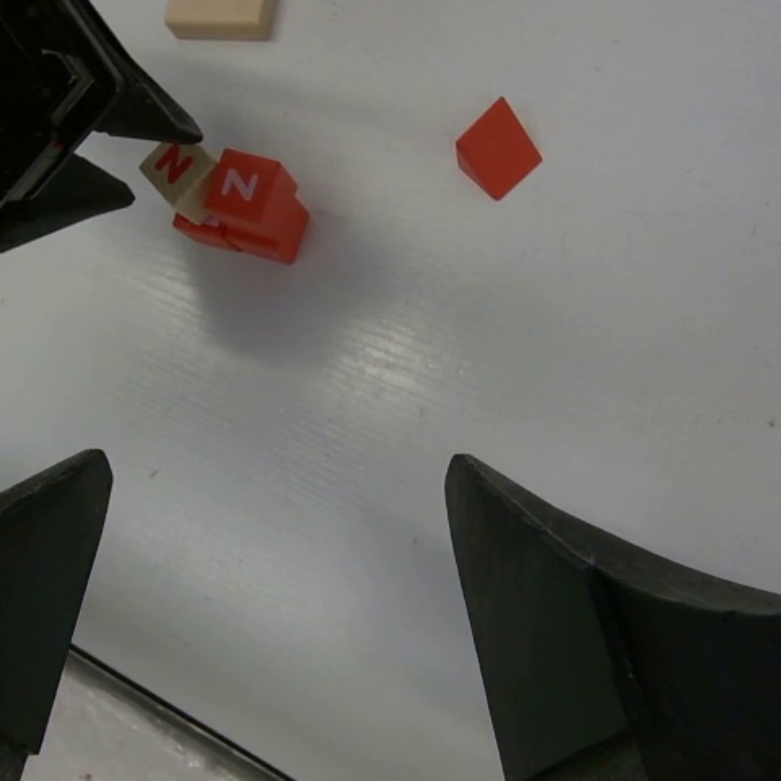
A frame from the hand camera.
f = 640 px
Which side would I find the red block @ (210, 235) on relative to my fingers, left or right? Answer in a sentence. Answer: For the red block @ (210, 235), it's left.
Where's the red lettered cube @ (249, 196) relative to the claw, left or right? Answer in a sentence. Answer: For the red lettered cube @ (249, 196), it's left.
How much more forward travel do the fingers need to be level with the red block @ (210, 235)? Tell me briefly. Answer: About 7.3 inches, forward only.
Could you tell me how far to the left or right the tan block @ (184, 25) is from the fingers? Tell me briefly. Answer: Close to 2.4 inches to the left.
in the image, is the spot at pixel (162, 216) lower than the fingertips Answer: No.
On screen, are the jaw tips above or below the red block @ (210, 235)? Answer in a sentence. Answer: The jaw tips appear below the red block @ (210, 235) in the photo.
